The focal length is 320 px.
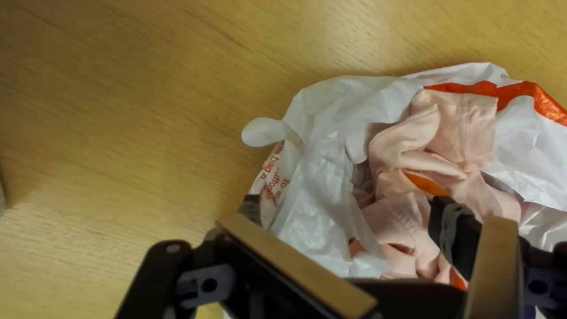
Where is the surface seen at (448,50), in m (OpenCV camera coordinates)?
(0.120, -0.081, 0.238)

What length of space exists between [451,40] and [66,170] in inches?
11.18

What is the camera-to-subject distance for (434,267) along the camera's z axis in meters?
0.197

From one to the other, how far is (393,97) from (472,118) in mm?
52

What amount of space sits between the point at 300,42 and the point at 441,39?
0.105 meters

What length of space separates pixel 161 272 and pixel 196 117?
5.71 inches

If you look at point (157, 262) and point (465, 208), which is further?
point (465, 208)

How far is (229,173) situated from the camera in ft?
0.792

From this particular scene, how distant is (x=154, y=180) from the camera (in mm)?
233

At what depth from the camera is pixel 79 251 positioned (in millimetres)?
242

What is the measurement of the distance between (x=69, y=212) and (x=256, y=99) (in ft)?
0.506

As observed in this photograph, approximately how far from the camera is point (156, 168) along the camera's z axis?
230 millimetres

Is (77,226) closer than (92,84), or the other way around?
(92,84)

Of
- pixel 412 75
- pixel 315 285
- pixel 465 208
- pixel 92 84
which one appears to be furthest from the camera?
pixel 412 75

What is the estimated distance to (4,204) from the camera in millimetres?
216

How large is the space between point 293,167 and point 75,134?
0.146m

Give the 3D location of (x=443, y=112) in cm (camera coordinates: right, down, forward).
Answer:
(10.0, -3.1, 20.7)

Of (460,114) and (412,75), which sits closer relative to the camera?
(460,114)

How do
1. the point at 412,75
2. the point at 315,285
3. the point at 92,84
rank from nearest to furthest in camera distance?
the point at 315,285 < the point at 92,84 < the point at 412,75

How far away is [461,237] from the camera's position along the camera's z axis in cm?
13.6

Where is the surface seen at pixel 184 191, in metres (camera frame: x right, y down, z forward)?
(-0.074, 0.023, 0.240)

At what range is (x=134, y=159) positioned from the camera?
8.85 inches

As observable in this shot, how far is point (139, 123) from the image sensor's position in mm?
217
